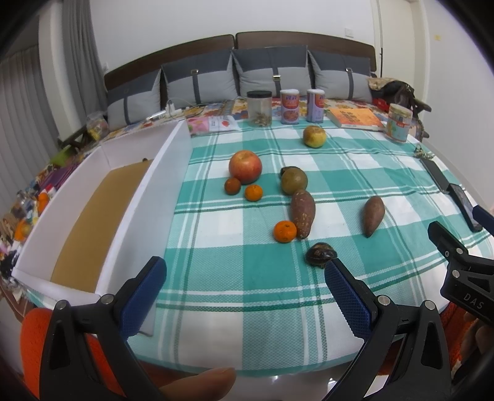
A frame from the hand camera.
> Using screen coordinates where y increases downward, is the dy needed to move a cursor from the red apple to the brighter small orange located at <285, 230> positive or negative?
positive
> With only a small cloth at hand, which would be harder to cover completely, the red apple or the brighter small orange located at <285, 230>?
the red apple
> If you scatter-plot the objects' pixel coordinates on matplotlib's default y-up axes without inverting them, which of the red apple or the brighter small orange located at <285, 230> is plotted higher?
the brighter small orange
